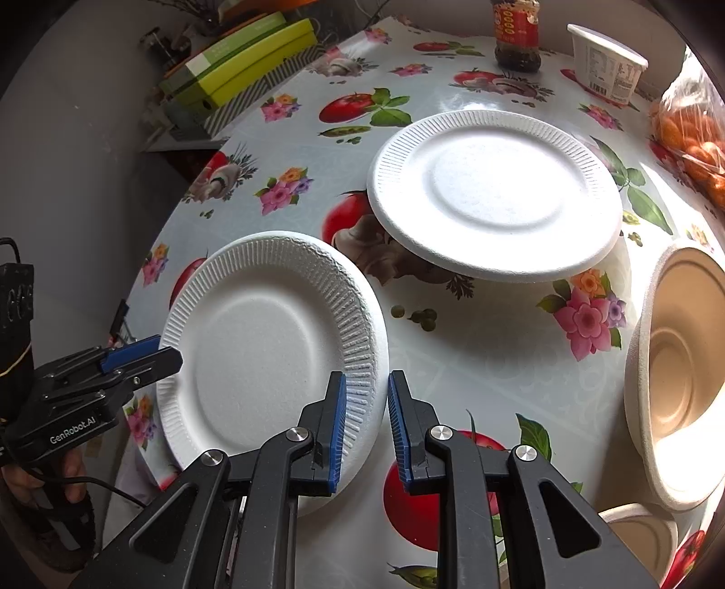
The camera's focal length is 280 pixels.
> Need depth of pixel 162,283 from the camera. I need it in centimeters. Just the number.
23.9
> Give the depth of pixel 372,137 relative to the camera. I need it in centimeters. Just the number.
22.0
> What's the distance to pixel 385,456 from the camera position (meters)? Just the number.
0.126
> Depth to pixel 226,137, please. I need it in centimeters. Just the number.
34.2
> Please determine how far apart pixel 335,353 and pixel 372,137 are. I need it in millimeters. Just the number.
197
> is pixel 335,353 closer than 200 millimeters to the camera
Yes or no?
Yes
